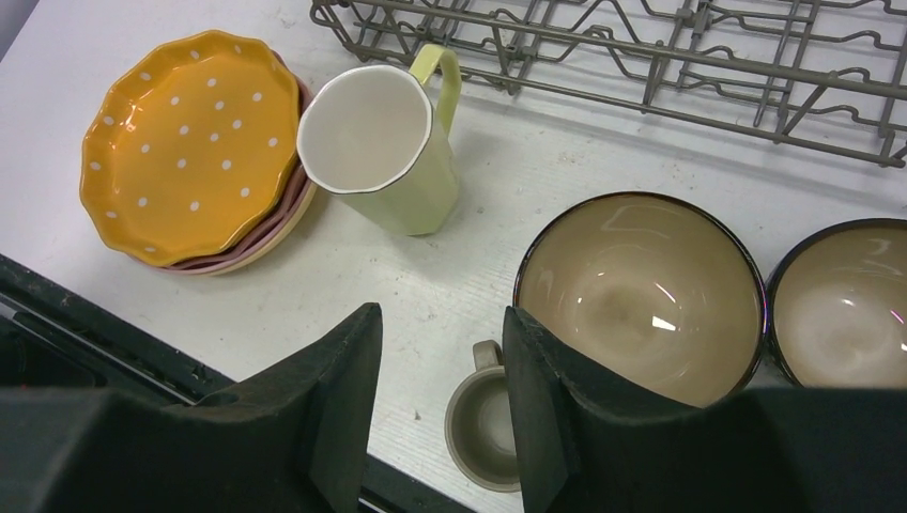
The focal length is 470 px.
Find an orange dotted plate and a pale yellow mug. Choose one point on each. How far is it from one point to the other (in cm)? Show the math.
Orange dotted plate: pixel (190, 138), depth: about 37.4 cm
Pale yellow mug: pixel (372, 144), depth: about 29.9 cm
Offset across the image: about 16.2 cm
Depth offset = 37.4 - 29.9 = 7.5 cm
Total distance = sqrt(offset across the image^2 + depth offset^2) = sqrt(16.2^2 + 7.5^2) = 17.9 cm
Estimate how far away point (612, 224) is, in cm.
27.6
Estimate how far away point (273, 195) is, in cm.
33.1
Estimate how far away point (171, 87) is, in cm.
39.0
